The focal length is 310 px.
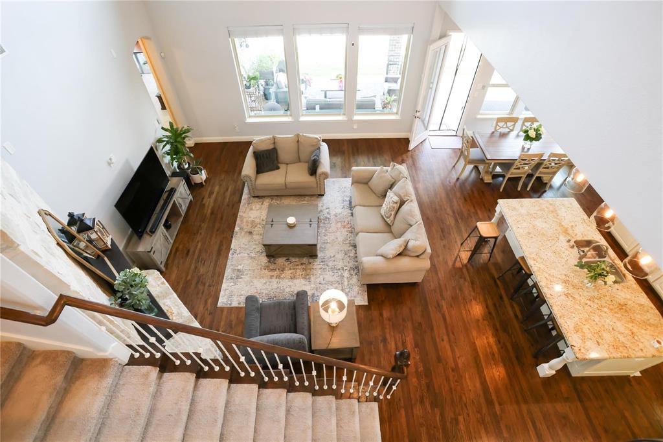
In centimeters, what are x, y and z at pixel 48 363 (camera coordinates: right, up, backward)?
(-195, -99, -214)

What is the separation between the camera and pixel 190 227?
17.6 ft

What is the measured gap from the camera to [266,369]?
10.6ft

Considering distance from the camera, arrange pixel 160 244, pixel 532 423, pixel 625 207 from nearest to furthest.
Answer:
pixel 625 207 → pixel 532 423 → pixel 160 244

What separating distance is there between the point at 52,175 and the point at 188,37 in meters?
3.64

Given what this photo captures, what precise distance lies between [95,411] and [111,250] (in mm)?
2091

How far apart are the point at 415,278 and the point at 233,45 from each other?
5.30 metres

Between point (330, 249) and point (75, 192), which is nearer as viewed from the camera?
point (75, 192)

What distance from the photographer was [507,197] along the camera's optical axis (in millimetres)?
5848

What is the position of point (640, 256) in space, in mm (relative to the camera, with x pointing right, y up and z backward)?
(3537, -405, -3555)

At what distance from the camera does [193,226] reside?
5398 millimetres

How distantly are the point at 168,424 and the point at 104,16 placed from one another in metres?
5.21

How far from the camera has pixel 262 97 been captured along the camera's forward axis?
6.62m

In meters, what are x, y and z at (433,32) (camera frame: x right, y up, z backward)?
(1.83, 3.37, -5.55)

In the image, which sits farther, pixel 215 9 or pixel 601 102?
pixel 215 9

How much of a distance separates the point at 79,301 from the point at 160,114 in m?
7.30

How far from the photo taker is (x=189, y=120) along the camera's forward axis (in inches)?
268

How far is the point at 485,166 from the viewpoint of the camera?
608cm

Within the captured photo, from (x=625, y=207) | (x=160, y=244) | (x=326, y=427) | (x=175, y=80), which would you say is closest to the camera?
(x=625, y=207)

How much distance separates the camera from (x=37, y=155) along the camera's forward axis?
10.5 feet

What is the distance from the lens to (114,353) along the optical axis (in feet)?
7.68

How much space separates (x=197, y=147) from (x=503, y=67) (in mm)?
6168

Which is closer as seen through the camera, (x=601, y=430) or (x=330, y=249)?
(x=601, y=430)
